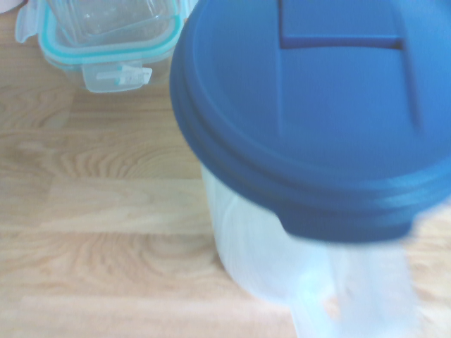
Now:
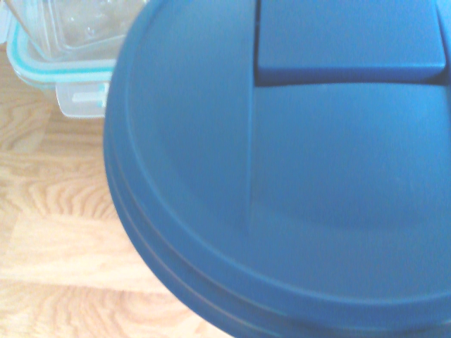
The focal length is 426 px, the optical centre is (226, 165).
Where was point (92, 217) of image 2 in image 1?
[117, 177]
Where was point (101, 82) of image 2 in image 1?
[118, 62]
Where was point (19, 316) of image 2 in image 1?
[60, 259]
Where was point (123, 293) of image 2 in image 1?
[148, 236]
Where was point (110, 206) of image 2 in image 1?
[132, 168]
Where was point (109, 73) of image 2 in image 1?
[127, 54]
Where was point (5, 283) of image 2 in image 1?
[46, 234]
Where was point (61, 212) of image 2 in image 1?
[90, 175]
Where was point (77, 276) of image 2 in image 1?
[107, 225]
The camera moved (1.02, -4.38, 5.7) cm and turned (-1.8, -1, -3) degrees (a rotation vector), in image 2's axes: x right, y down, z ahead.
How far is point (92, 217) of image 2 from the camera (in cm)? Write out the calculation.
Match in image 1: (117, 177)
Lens distortion: small
Without the rotation = (117, 177) rotated by (1.8, 1, 3) degrees = (125, 158)
Shift in y = 158 − 217 = -59 px
Pixels from centre = 158 − 165 = -7 px
Depth = (focal length × move down − pixels from centre × move ahead) ÷ shift = (426 × (-4.38) − (-7) × 5.7) ÷ (-59) = (-1865.88 − (-39.9)) ÷ (-59) = -1825.98 ÷ (-59) = 30.9 cm
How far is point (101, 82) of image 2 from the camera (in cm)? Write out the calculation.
Match in image 1: (118, 62)
Lens distortion: small
Without the rotation = (118, 62) rotated by (1.8, 1, 3) degrees = (131, 43)
Shift in y = 43 − 82 = -39 px
Pixels from centre = 43 − 165 = -122 px
Depth = (focal length × move down − pixels from centre × move ahead) ÷ shift = (426 × (-4.38) − (-122) × 5.7) ÷ (-39) = (-1865.88 − (-695.4)) ÷ (-39) = -1170.48 ÷ (-39) = 30.0 cm
